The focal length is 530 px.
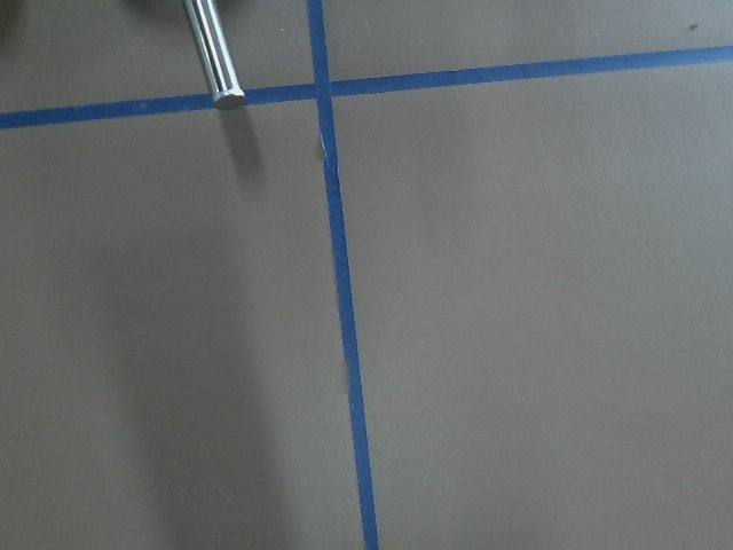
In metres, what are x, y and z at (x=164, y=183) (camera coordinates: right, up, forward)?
(-0.135, 0.059, 0.350)

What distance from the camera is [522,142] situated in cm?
36.2

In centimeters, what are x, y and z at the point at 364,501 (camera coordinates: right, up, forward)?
(-0.2, -16.0, 37.2)

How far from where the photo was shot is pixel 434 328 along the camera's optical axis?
36.7 centimetres

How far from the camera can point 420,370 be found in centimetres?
36.8

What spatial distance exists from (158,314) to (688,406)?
1.243 feet

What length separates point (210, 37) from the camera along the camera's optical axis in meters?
0.29

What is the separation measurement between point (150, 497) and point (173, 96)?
272 millimetres

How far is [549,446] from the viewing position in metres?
0.38

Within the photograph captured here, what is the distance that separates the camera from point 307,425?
0.37 meters

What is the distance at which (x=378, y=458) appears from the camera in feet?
1.22

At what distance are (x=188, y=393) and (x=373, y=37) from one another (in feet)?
0.89

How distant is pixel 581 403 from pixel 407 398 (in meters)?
0.12

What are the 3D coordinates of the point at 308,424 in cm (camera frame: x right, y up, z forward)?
(-4.1, -10.5, 36.6)

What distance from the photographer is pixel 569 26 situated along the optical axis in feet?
1.18

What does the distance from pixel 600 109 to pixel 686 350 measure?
7.14 inches

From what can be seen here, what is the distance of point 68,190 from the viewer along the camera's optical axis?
34.7cm

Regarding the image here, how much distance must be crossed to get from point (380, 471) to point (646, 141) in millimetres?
295

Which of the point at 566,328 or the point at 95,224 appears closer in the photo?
the point at 95,224
